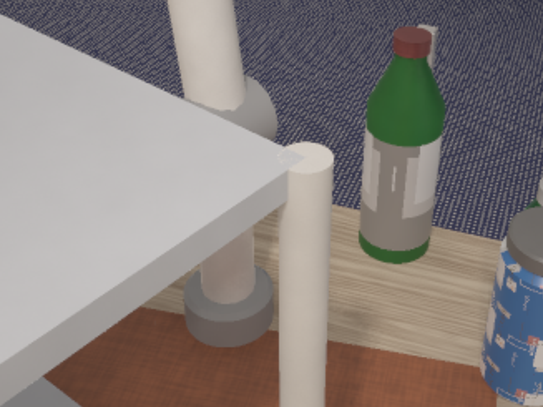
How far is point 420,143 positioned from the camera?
634mm

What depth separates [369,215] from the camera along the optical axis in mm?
693

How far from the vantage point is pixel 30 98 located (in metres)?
0.344

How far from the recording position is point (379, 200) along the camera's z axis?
2.214 feet

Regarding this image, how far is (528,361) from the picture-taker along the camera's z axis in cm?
55.1

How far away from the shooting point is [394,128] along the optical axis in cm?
62.7

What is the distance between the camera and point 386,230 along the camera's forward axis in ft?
2.260
